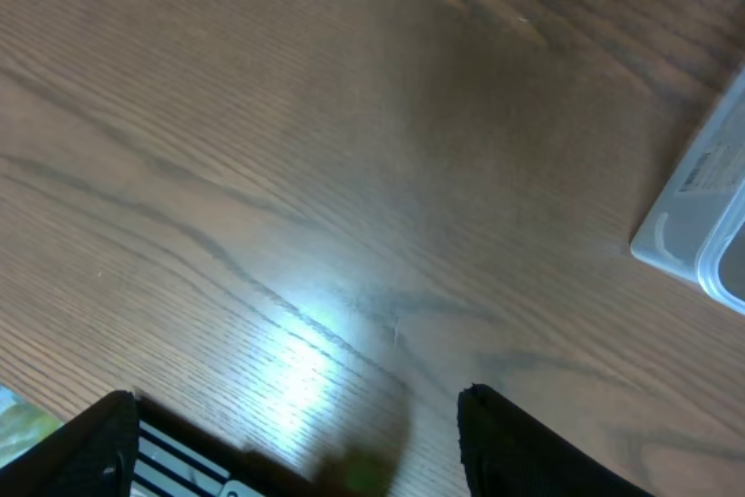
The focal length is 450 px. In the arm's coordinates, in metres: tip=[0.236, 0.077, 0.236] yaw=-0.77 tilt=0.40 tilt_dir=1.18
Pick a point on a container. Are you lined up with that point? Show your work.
Container: pixel (693, 240)
Going straight down, the gripper lands at: (363, 266)
Offset right in the image ~ 0.175 m
Offset up in the image ~ 0.029 m
Image right, in the arm's axes = (cos(yaw), sin(yaw)) = (cos(-0.77), sin(-0.77)) = (0.718, -0.696)
Image up, in the arm's axes = (-sin(yaw), cos(yaw)) = (0.696, 0.718)
Move = offset right * image right + offset up * image up = 0.175 * (0.718, -0.696) + 0.029 * (0.696, 0.718) = (0.146, -0.101) m
Goal = tip + move = (0.236, 0.077) + (0.146, -0.101) = (0.382, -0.024) m
Length of the move = sqrt(0.146**2 + (-0.101)**2) = 0.178 m
Lined up (within 0.02 m)? 0.178 >= 0.02, so no
